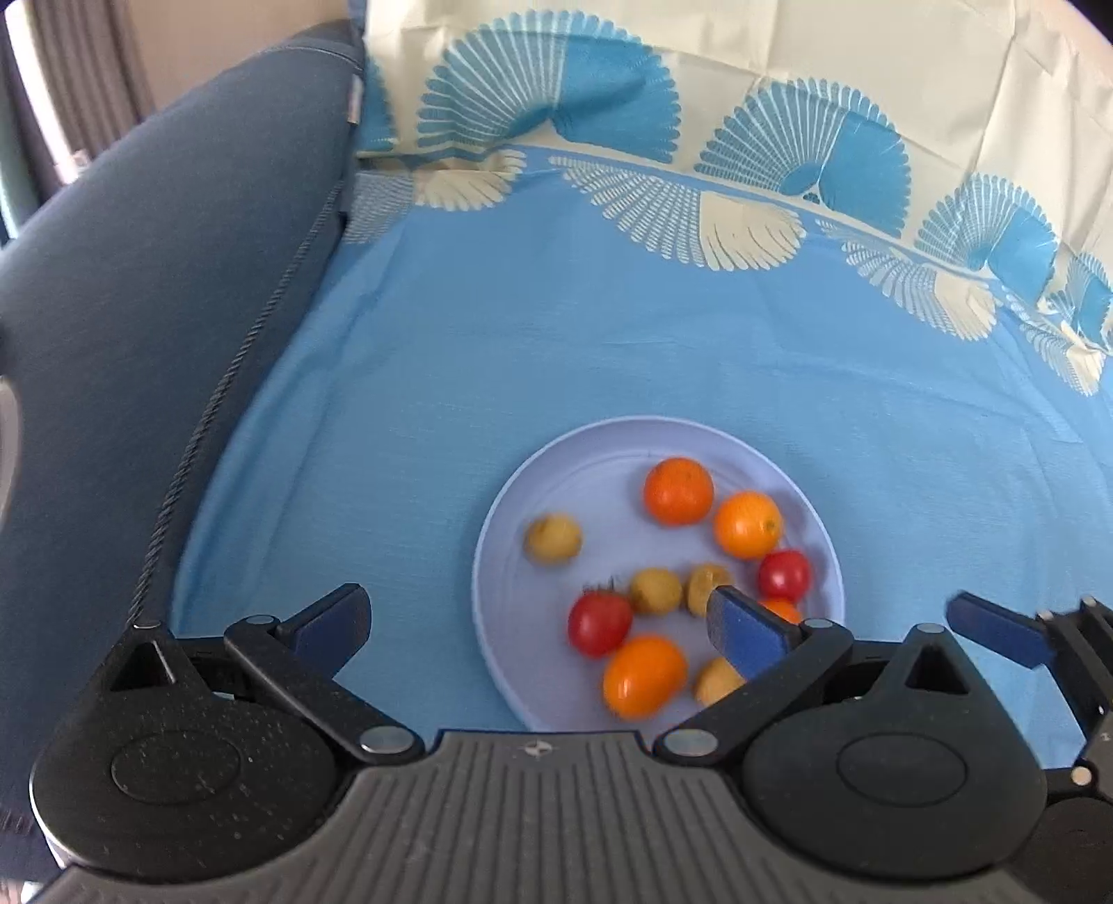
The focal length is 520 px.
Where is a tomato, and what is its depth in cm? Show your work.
Pixel: (600, 619)
Endpoints: (572, 607), (625, 637)
Apparent size = √((625 - 572)² + (637 - 607)²) = 61 px
Physical size ≈ 2.8 cm
Depth = focal length · physical size / apparent size = 520 · 2.8 / 61 = 23.9 cm
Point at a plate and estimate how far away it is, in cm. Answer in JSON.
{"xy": [589, 475], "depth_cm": 28.1}
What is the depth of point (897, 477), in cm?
31.0
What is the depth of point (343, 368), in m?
0.319
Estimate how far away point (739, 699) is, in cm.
6.9
